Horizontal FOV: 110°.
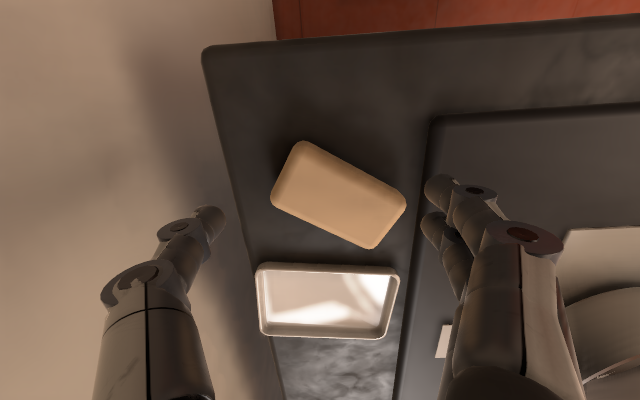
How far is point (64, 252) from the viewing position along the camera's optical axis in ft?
0.443

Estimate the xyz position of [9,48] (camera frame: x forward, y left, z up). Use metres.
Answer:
(0.116, 0.159, 0.077)

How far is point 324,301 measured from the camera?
225 millimetres

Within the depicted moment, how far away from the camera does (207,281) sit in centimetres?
28.9

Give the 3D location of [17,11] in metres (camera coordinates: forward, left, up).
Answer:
(0.120, 0.160, 0.100)

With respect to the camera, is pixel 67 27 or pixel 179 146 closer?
pixel 67 27

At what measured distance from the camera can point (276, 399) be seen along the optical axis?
0.587 metres

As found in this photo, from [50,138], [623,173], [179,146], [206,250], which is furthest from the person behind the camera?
[179,146]

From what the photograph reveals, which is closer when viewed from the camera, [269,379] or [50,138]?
[50,138]

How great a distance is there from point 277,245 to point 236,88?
0.126m

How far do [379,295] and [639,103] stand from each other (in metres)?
0.225

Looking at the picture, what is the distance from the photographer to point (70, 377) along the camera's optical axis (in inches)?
5.30

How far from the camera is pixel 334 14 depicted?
834 millimetres

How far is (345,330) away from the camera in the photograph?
0.789 feet

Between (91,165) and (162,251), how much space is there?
0.122 m

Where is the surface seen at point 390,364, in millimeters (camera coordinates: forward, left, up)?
(274, -85, -199)

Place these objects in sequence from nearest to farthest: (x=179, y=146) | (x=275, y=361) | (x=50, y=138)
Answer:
1. (x=50, y=138)
2. (x=179, y=146)
3. (x=275, y=361)

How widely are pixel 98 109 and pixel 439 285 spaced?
30.3 centimetres

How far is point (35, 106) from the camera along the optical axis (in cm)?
12.5

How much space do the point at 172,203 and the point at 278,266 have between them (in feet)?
0.430

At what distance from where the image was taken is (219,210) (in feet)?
0.416

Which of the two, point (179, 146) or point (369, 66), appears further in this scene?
point (179, 146)

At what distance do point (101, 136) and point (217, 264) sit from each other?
0.680 feet
